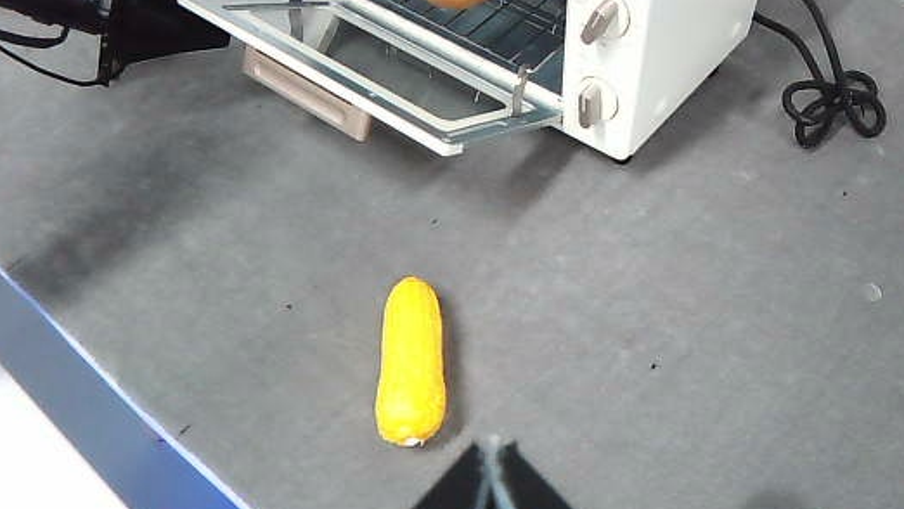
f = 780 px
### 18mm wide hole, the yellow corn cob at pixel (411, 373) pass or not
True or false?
False.

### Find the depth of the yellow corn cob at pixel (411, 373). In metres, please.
It's 0.514m away.

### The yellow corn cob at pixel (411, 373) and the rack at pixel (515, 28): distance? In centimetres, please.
approx 32.4cm

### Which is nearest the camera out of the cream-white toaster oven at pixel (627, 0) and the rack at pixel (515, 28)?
The cream-white toaster oven is closer to the camera.

